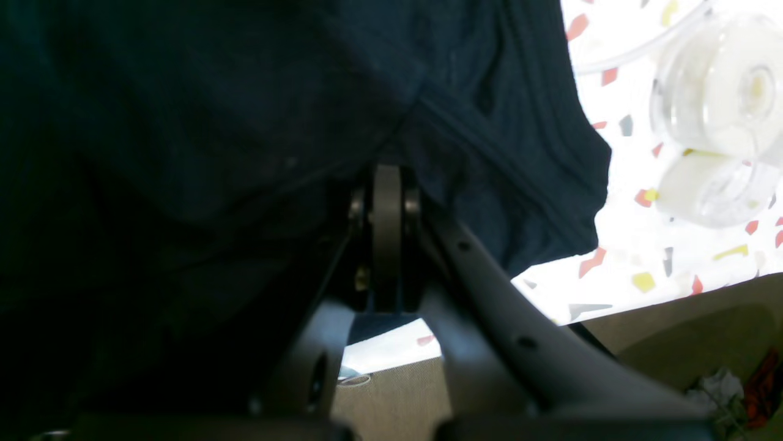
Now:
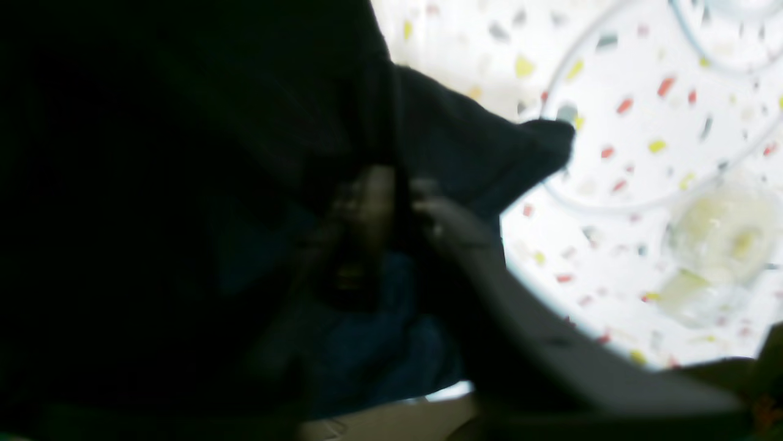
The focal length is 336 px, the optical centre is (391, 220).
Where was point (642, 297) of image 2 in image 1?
[642, 200]
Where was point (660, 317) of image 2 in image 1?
[669, 225]
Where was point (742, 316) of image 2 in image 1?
[778, 213]
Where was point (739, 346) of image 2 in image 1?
[780, 255]
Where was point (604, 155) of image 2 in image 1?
out of view
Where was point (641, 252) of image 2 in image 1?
[627, 131]
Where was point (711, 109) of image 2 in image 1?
out of view
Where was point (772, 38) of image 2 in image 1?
out of view
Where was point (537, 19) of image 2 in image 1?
out of view
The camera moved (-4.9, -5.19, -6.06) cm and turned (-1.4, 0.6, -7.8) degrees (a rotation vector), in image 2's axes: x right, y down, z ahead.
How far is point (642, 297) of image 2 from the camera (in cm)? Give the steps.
Same point in image 1: (642, 200)
Lens distortion: small
Corrected for the turn = (642, 200) rotated by (1.4, -0.6, 7.8) degrees = (638, 226)
Parallax in y = 226 - 297 = -71 px
Pixels from centre = 226 - 220 = 6 px
Depth = (focal length * move down - pixels from centre * move ahead) / parallax = (336 * (-5.19) - 6 * (-6.06)) / (-71) = (-1743.84 - (-36.36)) / (-71) = -1707.48 / (-71) = 24.0 cm
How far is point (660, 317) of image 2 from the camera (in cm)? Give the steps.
Same point in image 1: (669, 225)
Lens distortion: small
Corrected for the turn = (669, 225) rotated by (1.4, -0.6, 7.8) degrees = (660, 254)
Parallax in y = 254 - 317 = -63 px
Pixels from centre = 254 - 220 = 34 px
Depth = (focal length * move down - pixels from centre * move ahead) / parallax = (336 * (-5.19) - 34 * (-6.06)) / (-63) = (-1743.84 - (-206.04)) / (-63) = -1537.8 / (-63) = 24.4 cm
